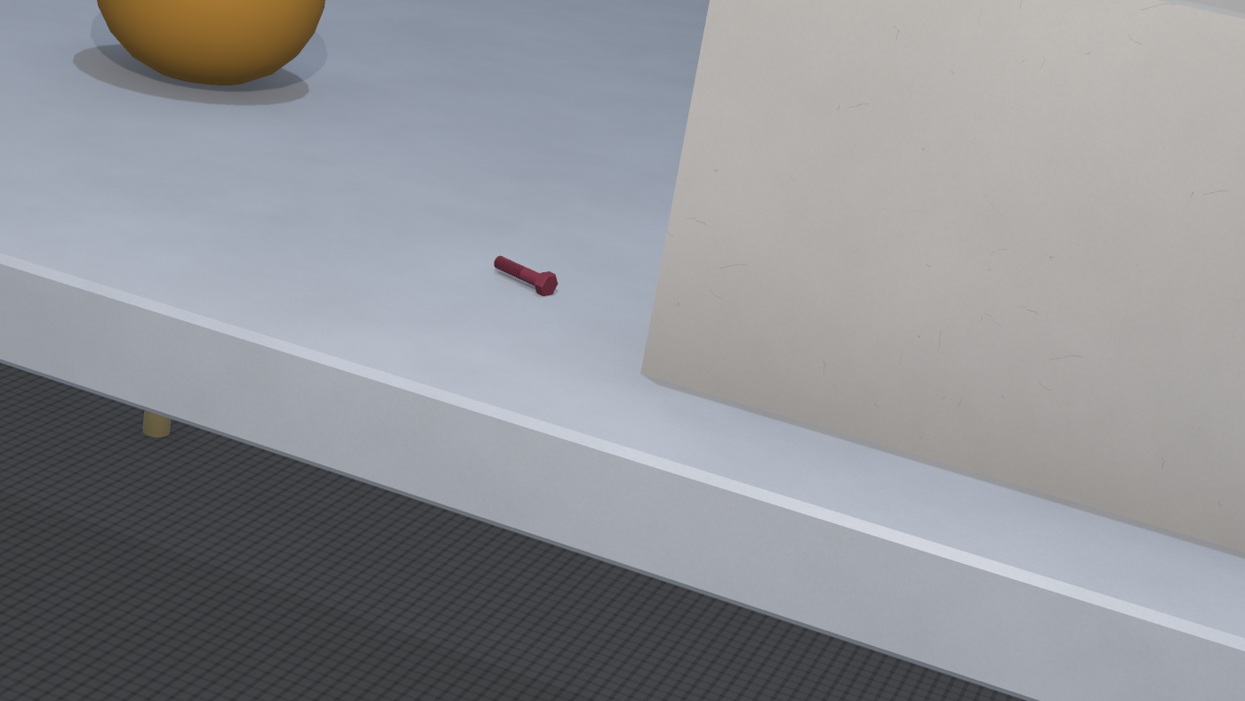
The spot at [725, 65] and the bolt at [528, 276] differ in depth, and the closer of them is the spot at [725, 65].
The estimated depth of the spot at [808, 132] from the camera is 47.0 cm.
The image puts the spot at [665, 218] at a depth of 64.8 cm.
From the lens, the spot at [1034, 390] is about 46.7 cm away.
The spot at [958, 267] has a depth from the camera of 46.6 cm.
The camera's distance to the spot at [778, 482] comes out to 45.0 cm.
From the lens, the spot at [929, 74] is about 45.6 cm away.
